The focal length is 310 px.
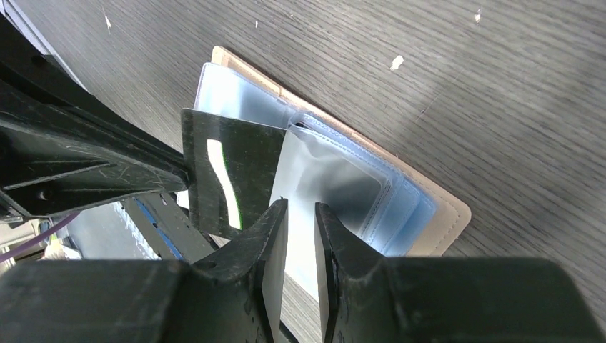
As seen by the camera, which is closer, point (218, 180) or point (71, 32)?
point (218, 180)

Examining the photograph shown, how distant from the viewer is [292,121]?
0.15m

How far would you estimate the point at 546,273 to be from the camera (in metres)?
0.03

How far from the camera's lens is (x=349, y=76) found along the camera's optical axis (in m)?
0.13

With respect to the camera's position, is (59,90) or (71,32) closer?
(59,90)

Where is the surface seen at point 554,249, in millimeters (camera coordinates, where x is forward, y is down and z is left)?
(101, 25, -82)

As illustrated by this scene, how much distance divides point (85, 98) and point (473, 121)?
0.17 meters

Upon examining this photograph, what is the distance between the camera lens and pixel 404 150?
12.5 centimetres

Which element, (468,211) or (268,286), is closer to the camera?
(268,286)

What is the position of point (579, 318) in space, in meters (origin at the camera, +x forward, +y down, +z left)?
(0.030, 0.014, -0.027)

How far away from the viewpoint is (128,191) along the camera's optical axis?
0.16m

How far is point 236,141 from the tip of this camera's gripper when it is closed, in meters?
0.04

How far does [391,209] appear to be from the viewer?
0.13m

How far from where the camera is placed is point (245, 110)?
0.16 m

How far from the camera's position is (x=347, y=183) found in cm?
13.8

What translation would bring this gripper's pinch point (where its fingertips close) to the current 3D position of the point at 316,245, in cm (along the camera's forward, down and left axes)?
(0.2, 1.9, -0.9)

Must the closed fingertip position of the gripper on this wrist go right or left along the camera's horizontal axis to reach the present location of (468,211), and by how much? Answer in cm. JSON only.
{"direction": "right", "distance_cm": 6.4}

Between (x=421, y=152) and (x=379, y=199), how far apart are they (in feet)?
0.09

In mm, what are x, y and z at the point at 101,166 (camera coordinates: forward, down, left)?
(148, -3, 98)

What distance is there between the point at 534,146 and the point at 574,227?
2.8 cm

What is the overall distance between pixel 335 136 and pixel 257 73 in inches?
2.33

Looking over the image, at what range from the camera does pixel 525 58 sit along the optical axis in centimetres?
9.2

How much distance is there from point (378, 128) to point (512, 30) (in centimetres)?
5.5

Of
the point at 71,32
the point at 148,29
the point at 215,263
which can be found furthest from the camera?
the point at 71,32

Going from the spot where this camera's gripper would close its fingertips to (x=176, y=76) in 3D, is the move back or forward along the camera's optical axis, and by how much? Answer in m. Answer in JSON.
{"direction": "forward", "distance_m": 0.073}

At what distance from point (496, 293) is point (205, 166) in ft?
0.49

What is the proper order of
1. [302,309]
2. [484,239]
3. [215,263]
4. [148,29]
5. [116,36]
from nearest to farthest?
[215,263] → [484,239] → [302,309] → [148,29] → [116,36]
